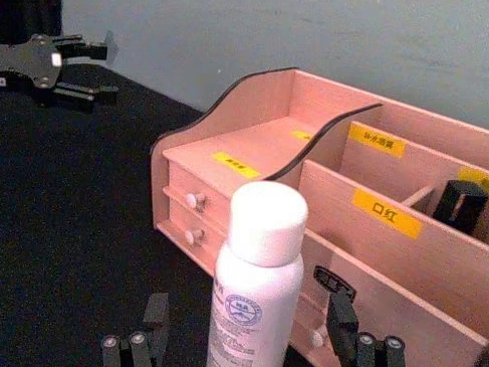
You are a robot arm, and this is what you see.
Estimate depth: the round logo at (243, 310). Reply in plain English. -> In this image, the depth of the round logo at (243, 310) is roughly 18.3 centimetres.
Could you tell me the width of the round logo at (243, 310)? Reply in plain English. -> The true width of the round logo at (243, 310) is 1.8 centimetres.
